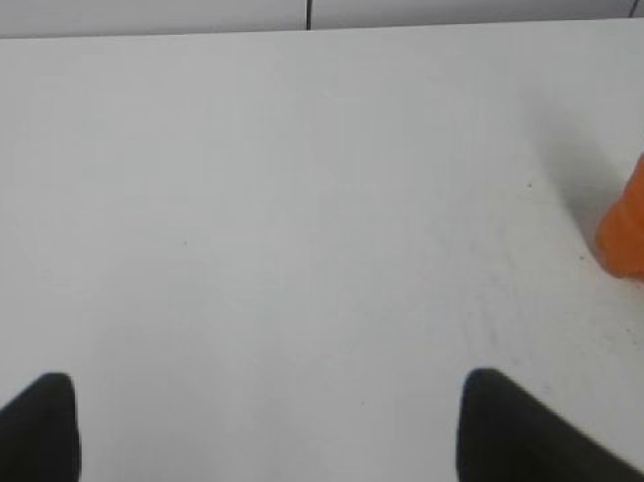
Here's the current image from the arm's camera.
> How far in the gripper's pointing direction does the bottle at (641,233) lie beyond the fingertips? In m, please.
0.298 meters
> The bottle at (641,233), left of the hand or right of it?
right
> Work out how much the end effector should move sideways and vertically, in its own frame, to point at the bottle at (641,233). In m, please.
right by 0.244 meters and down by 0.082 meters
